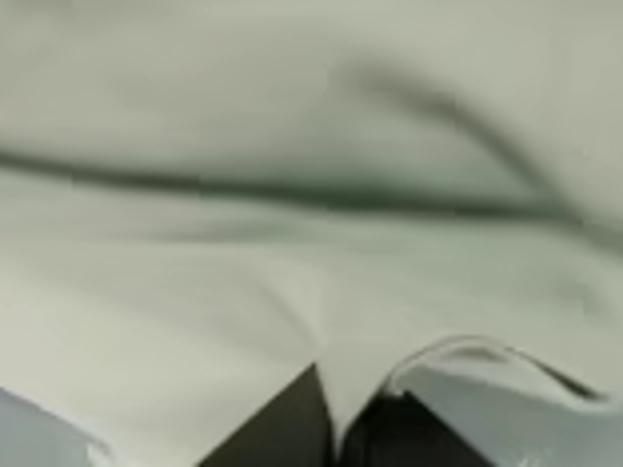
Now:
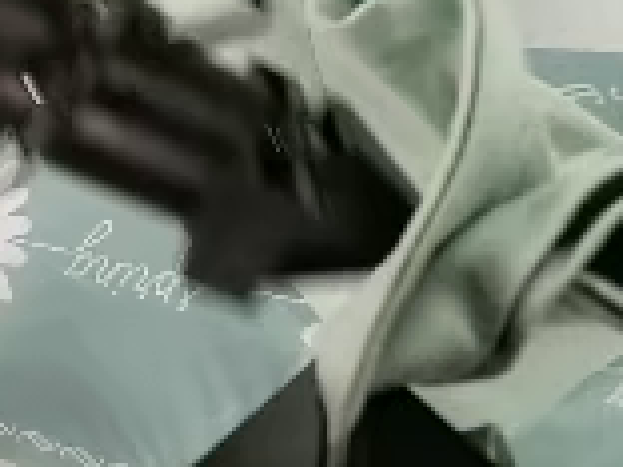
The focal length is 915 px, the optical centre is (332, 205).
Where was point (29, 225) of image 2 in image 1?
out of view
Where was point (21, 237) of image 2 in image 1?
out of view
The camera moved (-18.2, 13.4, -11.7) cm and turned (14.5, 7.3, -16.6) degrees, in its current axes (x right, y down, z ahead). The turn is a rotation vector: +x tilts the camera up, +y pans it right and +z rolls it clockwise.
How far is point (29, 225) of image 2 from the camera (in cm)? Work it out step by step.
Match in image 1: out of view, so can't triangulate
Depth ≈ 56.9 cm
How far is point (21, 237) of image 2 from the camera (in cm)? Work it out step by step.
Match in image 1: out of view, so can't triangulate
Depth ≈ 57.2 cm
